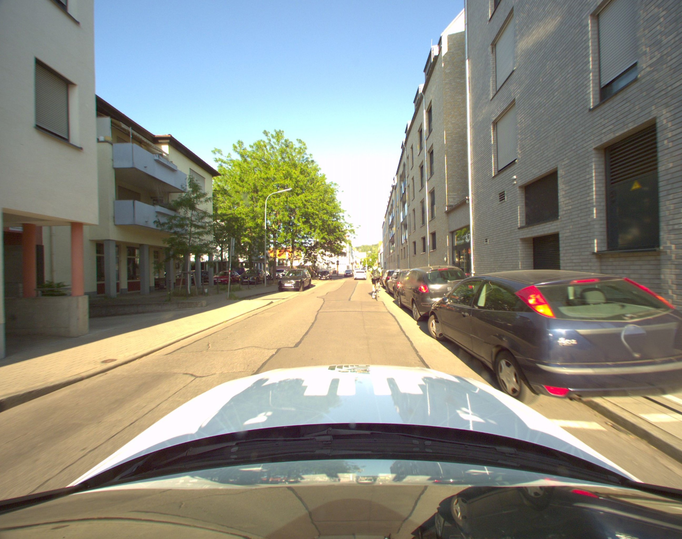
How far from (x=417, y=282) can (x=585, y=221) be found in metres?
4.06

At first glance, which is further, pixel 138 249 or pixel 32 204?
pixel 138 249

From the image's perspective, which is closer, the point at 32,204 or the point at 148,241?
the point at 32,204

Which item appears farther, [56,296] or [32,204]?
[56,296]

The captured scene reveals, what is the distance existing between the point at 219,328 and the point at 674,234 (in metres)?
9.81

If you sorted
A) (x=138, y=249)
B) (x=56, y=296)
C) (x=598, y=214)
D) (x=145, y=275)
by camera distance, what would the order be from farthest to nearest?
(x=138, y=249) > (x=145, y=275) > (x=56, y=296) > (x=598, y=214)

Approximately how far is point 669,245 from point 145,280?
769 inches

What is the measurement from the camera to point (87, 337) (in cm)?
593

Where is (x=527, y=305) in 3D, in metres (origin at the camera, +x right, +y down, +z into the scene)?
(2.03, 0.41, 2.84)

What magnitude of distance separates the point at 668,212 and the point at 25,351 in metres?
11.7

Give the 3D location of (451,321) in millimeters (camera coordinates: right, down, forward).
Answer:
(1899, 941, 4566)

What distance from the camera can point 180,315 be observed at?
893 centimetres

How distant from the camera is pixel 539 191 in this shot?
24.4 ft

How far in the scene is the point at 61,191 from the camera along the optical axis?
5.55m

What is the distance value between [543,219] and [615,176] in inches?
79.7

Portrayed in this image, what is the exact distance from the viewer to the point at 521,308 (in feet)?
9.42

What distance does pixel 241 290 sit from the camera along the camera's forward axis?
18972 mm

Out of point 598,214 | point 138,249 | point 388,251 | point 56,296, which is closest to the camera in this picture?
point 598,214

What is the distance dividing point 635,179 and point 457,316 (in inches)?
172

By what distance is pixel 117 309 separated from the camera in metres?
10.5

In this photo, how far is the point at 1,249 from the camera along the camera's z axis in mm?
4564

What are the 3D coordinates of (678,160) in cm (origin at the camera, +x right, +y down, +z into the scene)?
(527, -167, 405)

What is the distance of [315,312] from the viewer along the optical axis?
9.10m
